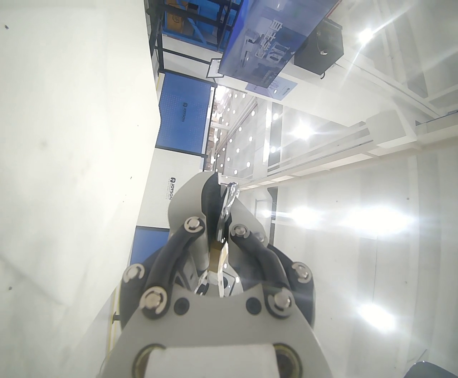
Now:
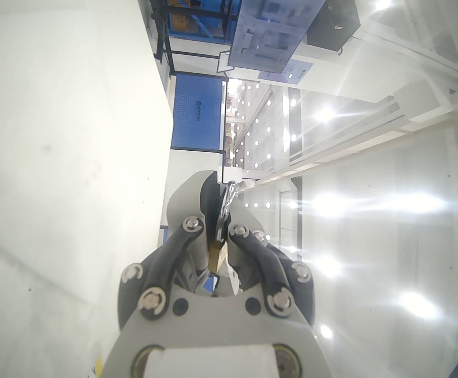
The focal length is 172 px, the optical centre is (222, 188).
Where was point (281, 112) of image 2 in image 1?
[263, 124]
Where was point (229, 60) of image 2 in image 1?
[220, 68]
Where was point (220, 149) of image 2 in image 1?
[202, 152]
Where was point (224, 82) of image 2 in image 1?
[212, 87]
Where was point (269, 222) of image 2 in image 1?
hidden
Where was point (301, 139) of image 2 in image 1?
[279, 151]
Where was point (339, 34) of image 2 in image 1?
[324, 59]
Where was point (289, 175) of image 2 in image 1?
[266, 184]
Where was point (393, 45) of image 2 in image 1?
[370, 76]
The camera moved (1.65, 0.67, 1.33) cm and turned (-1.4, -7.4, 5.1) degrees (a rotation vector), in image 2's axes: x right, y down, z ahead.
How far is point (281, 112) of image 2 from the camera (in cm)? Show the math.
In image 1: (263, 124)
Lens distortion: small
Without the rotation = (263, 124) rotated by (1.4, 7.4, -5.1) degrees = (281, 112)
Disparity in x = 281 − 281 = 0 px, too small to triangulate
Depth by eye ≈ 534.0 cm
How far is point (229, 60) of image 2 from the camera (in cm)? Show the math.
In image 1: (220, 68)
Lens distortion: small
Without the rotation = (220, 68) rotated by (1.4, 7.4, -5.1) degrees = (231, 61)
Disparity in x = 231 − 229 = 2 px, too small to triangulate
Depth by eye ≈ 229.8 cm
